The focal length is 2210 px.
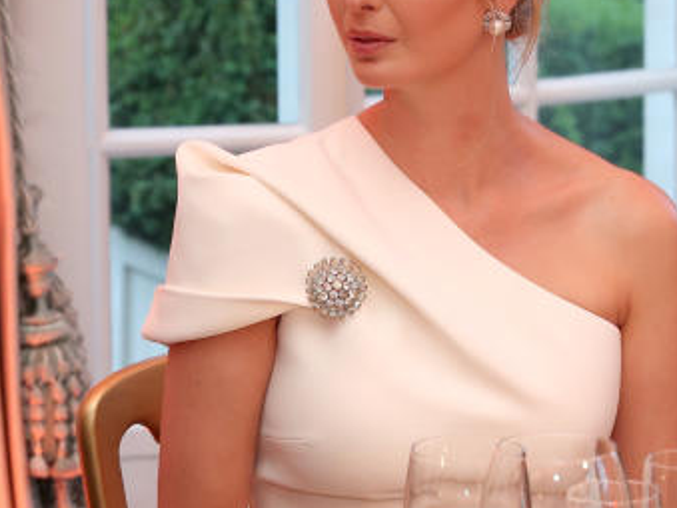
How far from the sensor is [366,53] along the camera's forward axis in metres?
2.66

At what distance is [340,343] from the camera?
8.67 feet

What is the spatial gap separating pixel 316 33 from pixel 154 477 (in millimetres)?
878

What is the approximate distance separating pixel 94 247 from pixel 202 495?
1.51 metres

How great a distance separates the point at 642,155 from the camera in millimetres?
4686

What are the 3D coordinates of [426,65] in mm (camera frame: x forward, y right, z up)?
(2654, 106, 227)

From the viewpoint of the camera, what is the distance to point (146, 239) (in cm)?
418

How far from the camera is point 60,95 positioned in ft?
13.0

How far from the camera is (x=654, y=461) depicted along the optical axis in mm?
1671

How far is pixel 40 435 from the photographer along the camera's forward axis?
3773 millimetres

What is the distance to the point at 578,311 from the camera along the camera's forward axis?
268cm

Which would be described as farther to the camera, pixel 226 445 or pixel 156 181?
pixel 156 181

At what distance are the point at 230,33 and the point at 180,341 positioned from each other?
1.65 m

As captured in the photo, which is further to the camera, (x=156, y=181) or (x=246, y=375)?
(x=156, y=181)

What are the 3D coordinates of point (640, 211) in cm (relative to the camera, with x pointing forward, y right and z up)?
(273, 37, 5)

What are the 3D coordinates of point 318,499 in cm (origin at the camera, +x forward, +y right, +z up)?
(266, -2, -29)

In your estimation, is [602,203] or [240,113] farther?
[240,113]

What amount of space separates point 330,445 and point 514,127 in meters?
0.48

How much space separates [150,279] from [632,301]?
5.49 feet

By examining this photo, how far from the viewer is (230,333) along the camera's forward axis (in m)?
2.62

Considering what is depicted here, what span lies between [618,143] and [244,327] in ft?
7.14
